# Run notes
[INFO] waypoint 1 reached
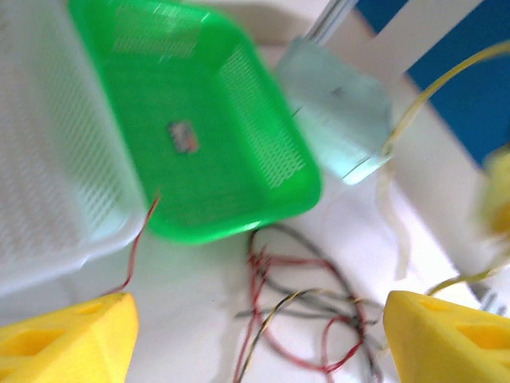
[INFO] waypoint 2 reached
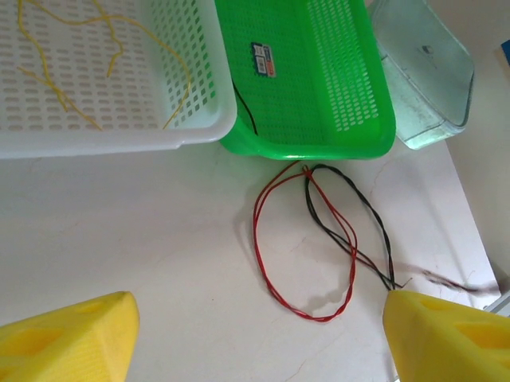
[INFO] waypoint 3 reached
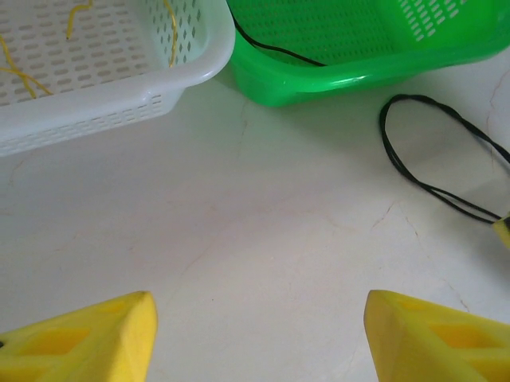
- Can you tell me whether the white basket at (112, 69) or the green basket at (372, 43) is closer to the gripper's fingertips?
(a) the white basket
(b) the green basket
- (a) the white basket
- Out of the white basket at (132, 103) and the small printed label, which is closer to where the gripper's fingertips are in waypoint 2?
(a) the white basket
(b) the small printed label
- (a) the white basket
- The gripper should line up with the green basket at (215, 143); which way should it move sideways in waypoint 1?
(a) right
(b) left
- (b) left
